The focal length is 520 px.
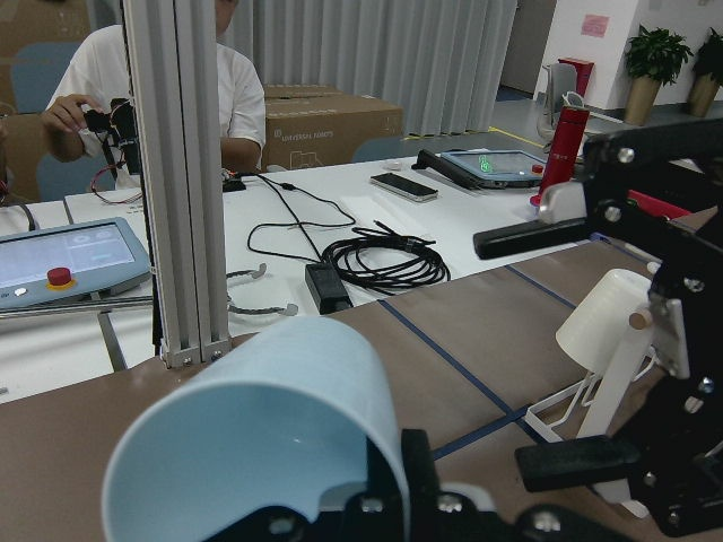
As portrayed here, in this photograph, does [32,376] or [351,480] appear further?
[32,376]

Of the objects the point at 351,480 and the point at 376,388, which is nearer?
the point at 376,388

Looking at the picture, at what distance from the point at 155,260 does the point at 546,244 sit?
40.8cm

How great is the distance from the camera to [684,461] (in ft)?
0.610

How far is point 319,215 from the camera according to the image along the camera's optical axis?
1.105 meters

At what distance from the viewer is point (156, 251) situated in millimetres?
477

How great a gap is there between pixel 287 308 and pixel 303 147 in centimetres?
231.1

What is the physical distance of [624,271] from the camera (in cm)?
48.9

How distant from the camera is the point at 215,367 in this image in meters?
0.146

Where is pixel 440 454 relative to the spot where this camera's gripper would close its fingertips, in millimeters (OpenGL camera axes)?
(58, -110, -325)

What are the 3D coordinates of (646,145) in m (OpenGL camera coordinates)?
(0.090, 0.041, -0.166)

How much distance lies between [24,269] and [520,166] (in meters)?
1.164

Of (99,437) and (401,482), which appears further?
(99,437)

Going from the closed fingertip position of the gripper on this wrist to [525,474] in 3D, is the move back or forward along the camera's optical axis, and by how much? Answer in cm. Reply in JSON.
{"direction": "forward", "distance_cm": 4.2}

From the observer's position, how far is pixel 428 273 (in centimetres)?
90.0

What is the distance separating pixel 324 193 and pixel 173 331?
74.6cm

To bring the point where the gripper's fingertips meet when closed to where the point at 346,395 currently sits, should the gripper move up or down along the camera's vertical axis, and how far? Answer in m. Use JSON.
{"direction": "up", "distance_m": 0.028}

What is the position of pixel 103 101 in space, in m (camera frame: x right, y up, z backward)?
(-0.685, 0.453, -1.374)

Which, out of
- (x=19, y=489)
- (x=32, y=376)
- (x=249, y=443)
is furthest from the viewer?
(x=32, y=376)

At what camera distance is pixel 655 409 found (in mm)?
193

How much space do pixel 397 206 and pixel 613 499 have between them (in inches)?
40.05

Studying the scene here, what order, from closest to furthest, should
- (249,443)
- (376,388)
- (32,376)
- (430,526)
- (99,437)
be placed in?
1. (430,526)
2. (376,388)
3. (249,443)
4. (99,437)
5. (32,376)

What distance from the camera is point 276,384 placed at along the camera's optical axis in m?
0.124

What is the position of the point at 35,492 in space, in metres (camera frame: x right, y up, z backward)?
(-0.258, -0.173, -0.410)

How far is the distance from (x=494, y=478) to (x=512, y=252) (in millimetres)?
351

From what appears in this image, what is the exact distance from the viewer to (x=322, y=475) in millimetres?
182

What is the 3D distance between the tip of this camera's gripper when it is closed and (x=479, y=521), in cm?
5.3
